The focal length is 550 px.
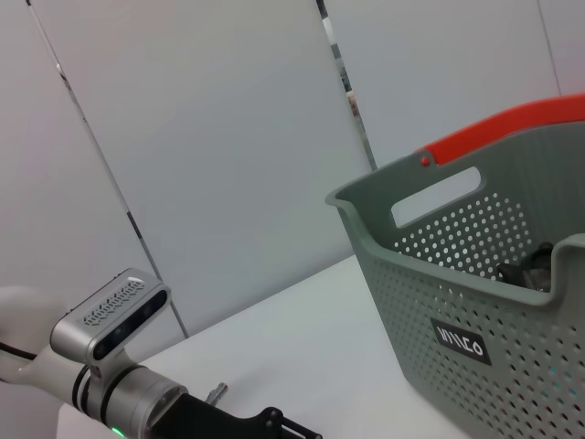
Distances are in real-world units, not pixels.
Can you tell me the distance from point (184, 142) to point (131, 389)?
18.09 inches

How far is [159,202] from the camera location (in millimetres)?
843

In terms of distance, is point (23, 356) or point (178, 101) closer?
point (23, 356)

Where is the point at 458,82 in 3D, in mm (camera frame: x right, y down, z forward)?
(209, -182, 725)

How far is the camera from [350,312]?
0.71 m

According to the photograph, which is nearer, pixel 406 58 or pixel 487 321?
pixel 487 321

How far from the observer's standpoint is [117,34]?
2.587 feet

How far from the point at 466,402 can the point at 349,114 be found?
0.60 m

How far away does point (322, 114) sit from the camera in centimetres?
89.5

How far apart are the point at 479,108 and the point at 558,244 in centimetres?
51.5

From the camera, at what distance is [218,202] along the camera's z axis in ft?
2.85

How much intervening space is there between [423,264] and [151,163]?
0.57 meters

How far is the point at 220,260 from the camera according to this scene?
885 mm

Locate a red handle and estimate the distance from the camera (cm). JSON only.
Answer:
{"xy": [512, 128], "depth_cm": 55.3}

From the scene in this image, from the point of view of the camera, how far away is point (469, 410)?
396 millimetres

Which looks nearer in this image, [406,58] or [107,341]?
[107,341]

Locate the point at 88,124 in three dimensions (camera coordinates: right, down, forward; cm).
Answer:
(-29.9, -14.0, 79.7)

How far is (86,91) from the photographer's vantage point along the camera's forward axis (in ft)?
2.59
